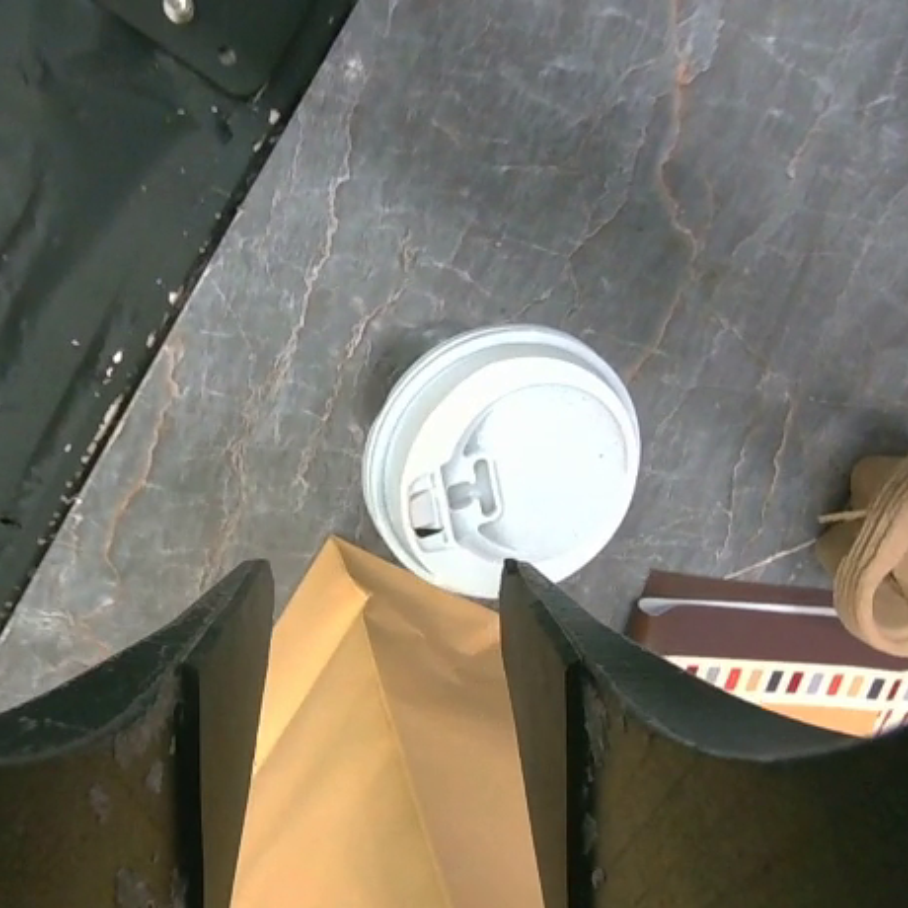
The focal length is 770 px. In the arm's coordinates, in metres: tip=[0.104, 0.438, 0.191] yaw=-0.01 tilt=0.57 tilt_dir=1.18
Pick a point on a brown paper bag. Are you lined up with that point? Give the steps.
Brown paper bag: pixel (387, 824)
Spot straight below the gripper: (286, 381)
Gap right in the image ≈ 0.006 m
Gap up in the image ≈ -0.087 m
Image right, in the arm's axes = (cos(yaw), sin(yaw)) = (cos(-0.01), sin(-0.01)) = (1.000, -0.010)
Image up, in the arm's axes = (-sin(yaw), cos(yaw)) = (0.010, 1.000)
Move = gap right × image right + gap up × image up = 0.006 × (1.000, -0.010) + (-0.087) × (0.010, 1.000) = (0.005, -0.087) m
Target = tip + move = (0.104, 0.438) + (0.005, -0.087) = (0.109, 0.351) m
Distance to move = √(0.005² + (-0.087)²) = 0.087 m
Lined up (within 0.02 m)? 0.087 ≥ 0.02, so no
